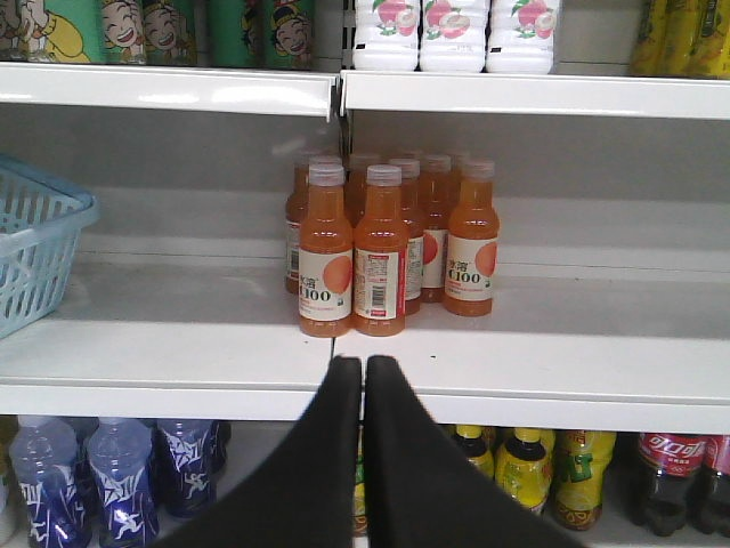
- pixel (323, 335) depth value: 657 millimetres
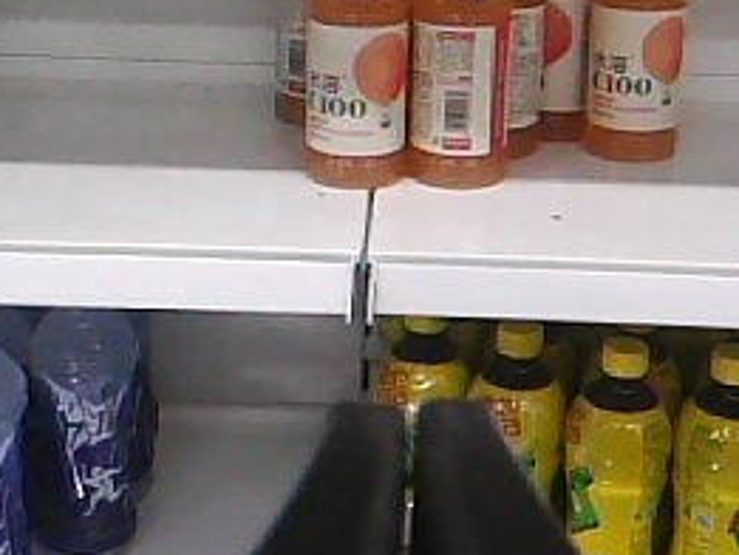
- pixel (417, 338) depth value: 935 millimetres
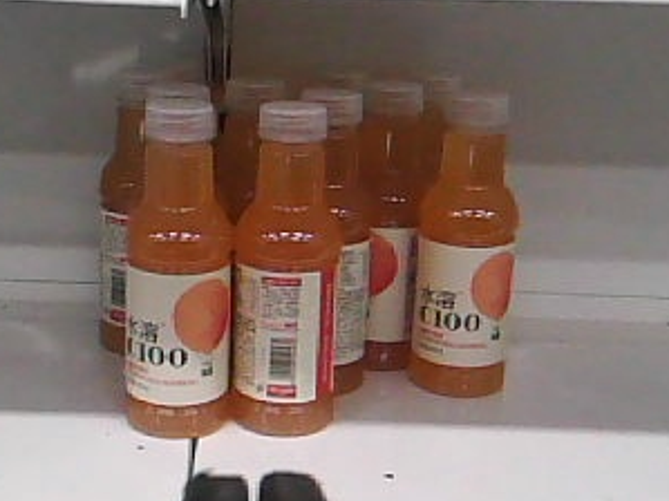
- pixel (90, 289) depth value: 864 millimetres
